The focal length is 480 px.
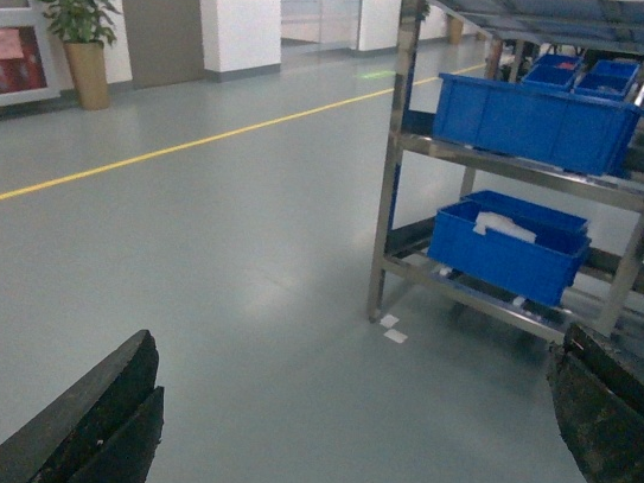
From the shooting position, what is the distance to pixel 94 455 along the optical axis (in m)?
0.08

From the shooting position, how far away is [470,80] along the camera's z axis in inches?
49.40

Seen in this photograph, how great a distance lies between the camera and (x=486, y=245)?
4.772 feet

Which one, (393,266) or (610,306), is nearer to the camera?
(610,306)

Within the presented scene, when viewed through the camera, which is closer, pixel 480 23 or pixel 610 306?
pixel 610 306

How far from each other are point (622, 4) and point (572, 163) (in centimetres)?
35.2

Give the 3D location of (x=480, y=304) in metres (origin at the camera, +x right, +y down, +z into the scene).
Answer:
(0.463, 0.184, 1.404)

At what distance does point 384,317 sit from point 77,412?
171.5 centimetres

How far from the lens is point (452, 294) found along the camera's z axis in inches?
57.04

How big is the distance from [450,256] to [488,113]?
47.7 cm

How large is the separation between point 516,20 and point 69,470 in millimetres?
1609

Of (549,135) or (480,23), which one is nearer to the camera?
(549,135)

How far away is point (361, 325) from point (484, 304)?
18.35 inches

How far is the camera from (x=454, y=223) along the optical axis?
1.50 metres

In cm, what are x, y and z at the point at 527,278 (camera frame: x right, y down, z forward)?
(59.9, 10.8, 140.4)

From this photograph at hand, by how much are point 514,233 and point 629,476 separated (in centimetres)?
143.6

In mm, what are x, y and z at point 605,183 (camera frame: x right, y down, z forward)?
(651, -134, 1101)

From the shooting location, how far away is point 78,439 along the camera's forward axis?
74mm

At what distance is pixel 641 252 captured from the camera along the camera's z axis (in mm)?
1087

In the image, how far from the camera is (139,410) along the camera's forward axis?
90 mm

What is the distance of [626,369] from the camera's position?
0.274 ft
